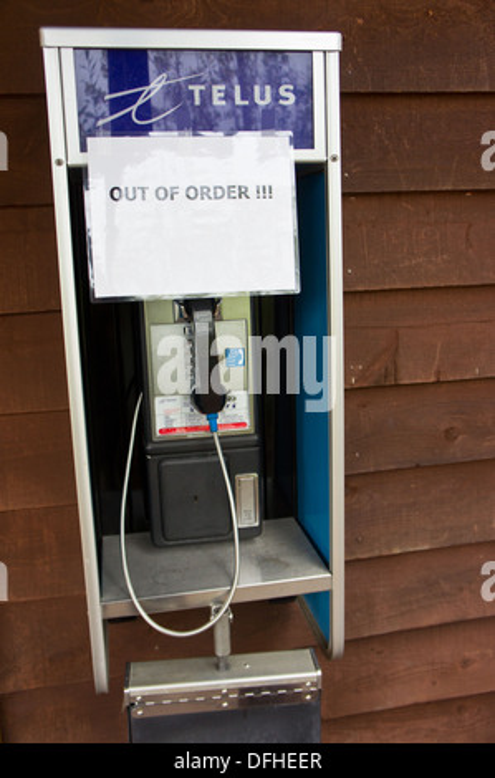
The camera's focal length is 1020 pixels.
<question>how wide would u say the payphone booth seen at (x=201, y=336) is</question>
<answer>41 centimetres</answer>
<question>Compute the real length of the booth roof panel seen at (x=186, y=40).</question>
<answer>40 centimetres</answer>
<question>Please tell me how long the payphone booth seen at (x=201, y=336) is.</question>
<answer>100 centimetres</answer>
